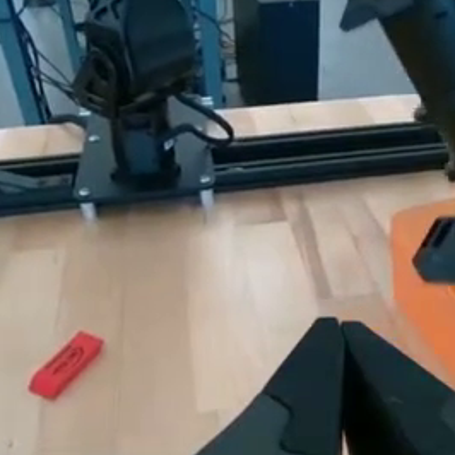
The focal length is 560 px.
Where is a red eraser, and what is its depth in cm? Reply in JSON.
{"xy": [79, 353], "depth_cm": 36.8}
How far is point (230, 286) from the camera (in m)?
0.427
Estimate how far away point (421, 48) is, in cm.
28.2
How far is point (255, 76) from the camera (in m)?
2.096
